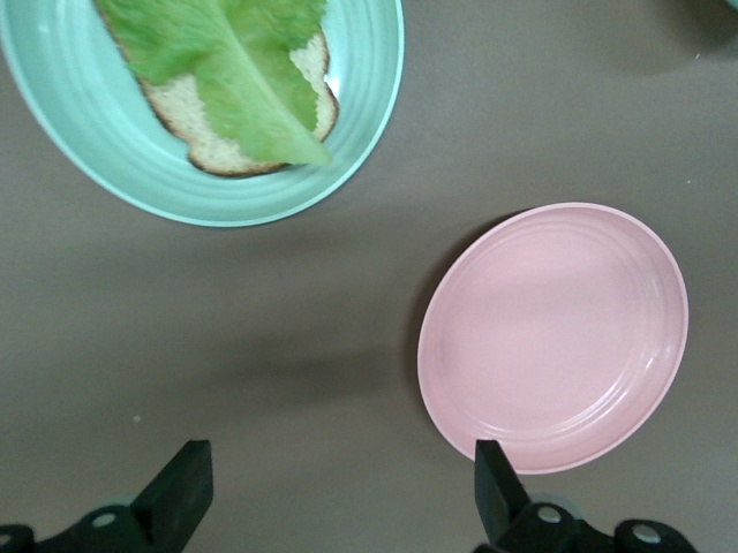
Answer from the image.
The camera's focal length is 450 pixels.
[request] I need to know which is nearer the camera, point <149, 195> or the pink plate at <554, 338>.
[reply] Point <149, 195> is closer to the camera.
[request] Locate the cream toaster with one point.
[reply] I can't find the cream toaster in this picture.
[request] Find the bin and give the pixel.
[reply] I don't see any bin in this image.
